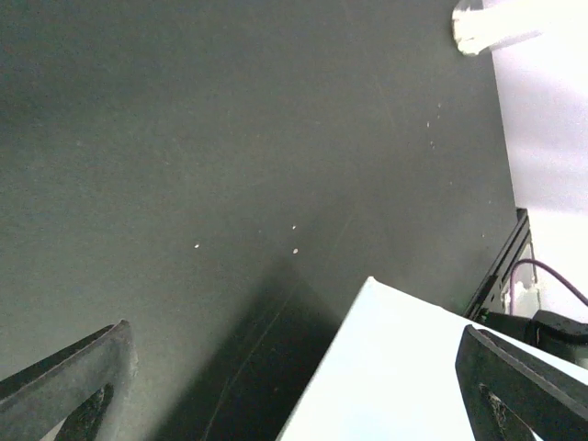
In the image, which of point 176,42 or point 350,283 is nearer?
point 176,42

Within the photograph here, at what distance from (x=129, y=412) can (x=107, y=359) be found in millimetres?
128

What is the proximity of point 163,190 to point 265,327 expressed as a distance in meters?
0.114

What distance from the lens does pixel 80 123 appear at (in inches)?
6.64

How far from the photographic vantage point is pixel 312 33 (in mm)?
279

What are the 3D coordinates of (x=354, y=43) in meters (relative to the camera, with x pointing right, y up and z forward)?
(0.052, 0.158, 0.315)

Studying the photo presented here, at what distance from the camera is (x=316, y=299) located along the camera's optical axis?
28.1 centimetres

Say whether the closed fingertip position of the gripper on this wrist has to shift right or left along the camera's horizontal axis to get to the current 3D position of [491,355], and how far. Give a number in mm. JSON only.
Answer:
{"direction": "right", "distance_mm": 42}

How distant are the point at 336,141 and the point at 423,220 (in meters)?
0.161

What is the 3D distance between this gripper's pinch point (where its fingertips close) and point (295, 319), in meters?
0.173

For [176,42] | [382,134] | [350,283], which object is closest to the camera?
[176,42]

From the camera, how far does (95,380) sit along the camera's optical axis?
77 millimetres

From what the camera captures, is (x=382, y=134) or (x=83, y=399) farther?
(x=382, y=134)

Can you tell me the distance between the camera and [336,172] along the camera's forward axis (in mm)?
298

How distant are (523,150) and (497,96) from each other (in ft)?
0.430

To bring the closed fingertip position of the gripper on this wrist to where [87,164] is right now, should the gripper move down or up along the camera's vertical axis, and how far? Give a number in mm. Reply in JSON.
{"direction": "up", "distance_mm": 61}

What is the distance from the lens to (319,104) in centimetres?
28.4

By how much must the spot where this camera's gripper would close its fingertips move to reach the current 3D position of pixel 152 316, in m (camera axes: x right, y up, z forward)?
(-0.077, -0.017, 0.096)

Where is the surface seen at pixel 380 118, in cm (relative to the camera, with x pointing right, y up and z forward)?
(8.2, 9.9, 34.2)

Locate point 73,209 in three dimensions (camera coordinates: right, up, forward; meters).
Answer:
(-0.103, 0.007, 0.167)

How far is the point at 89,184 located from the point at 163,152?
42mm

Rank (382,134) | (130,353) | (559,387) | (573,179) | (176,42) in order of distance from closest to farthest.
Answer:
(559,387) < (130,353) < (176,42) < (382,134) < (573,179)

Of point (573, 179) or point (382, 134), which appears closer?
point (382, 134)

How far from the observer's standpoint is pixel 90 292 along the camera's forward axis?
171 mm

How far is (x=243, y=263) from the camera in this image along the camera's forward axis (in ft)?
0.764

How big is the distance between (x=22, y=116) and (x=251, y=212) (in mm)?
128

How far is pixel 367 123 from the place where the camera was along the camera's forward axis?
0.327 metres
